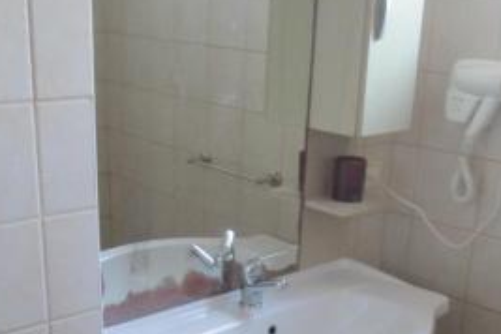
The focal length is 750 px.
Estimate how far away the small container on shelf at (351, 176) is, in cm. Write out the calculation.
Endpoints: (349, 154), (349, 203)
Physical span ≈ 12.6 cm
Span in the image = 203 - 154 = 49 px
Depth = focal length * physical span / span in the image = 750 * 12.6 / 49 = 192.9 cm
